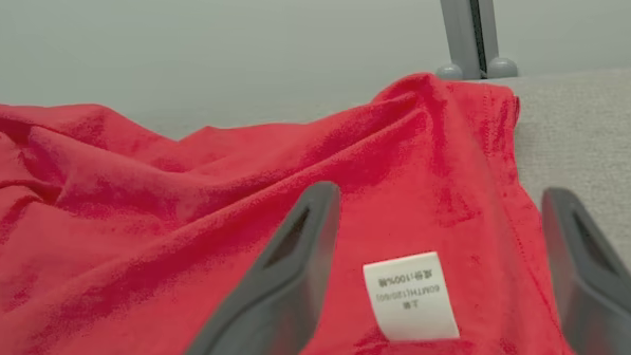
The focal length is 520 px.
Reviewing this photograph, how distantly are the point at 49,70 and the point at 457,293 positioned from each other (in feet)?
2.959

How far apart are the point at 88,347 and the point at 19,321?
3.2 centimetres

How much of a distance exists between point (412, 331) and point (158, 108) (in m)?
0.803

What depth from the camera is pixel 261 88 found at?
2.653 feet

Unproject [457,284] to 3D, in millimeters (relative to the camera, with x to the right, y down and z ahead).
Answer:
(52, 40, 189)

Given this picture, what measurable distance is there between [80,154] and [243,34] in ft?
1.596

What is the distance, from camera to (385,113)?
0.885ft

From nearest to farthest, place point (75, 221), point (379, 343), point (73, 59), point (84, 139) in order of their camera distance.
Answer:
point (379, 343), point (75, 221), point (84, 139), point (73, 59)

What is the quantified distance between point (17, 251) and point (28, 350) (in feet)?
0.203

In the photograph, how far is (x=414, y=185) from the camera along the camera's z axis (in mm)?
250

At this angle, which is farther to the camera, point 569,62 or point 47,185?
point 569,62

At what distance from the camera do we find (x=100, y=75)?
902 millimetres

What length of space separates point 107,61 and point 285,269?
868mm

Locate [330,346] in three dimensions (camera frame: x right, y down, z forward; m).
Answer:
(0.005, 0.059, 0.187)

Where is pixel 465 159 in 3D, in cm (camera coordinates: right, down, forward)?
(6.8, -0.9, 23.2)

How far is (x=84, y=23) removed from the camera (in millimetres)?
846

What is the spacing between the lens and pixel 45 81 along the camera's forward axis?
0.949 m

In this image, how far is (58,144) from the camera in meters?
0.330

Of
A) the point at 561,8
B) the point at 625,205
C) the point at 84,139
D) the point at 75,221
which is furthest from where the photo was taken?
the point at 561,8

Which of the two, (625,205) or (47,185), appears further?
(47,185)

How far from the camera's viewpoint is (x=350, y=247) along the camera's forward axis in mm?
235

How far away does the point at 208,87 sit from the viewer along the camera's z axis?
843mm
